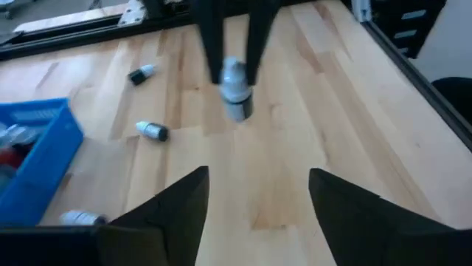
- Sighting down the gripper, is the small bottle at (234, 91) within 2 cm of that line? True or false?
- false
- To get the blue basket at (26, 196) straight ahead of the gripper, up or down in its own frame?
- down
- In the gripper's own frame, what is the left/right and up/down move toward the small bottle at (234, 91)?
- 12 mm to the left, then 35 mm up
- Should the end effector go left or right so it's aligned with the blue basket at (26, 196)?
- left
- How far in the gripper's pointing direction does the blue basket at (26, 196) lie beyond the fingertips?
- ~105 mm
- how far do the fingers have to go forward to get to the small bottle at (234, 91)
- ~26 mm
